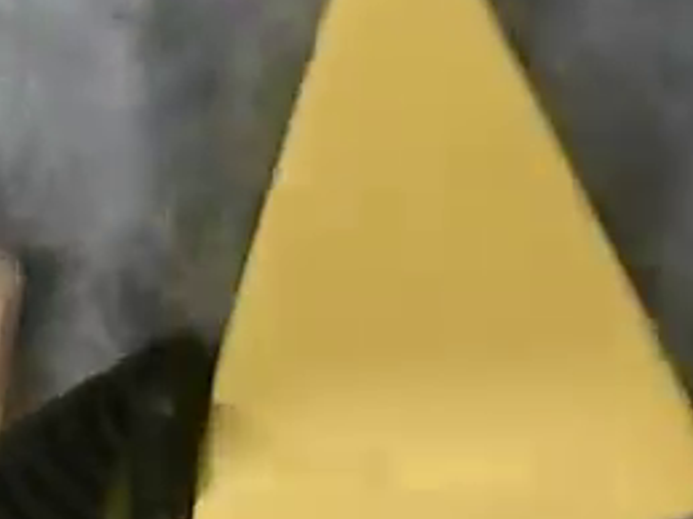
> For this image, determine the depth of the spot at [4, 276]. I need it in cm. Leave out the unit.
10.8
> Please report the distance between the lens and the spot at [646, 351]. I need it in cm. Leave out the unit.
11.1
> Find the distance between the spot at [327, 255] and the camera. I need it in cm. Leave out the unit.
10.8
